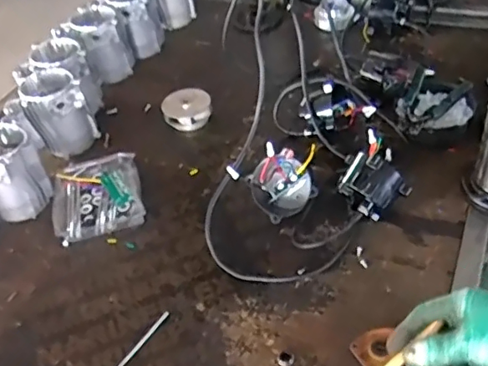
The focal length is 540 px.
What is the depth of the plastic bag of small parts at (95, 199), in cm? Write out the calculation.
Opposite edges: (51, 212), (141, 189)
Real size ~ 16.3 cm
Size in the image = sqrt((141 - 51)**2 + (212 - 189)**2) = 93 px
Depth = focal length * real size / size in the image = 540 * 16.3 / 93 = 94.6 cm
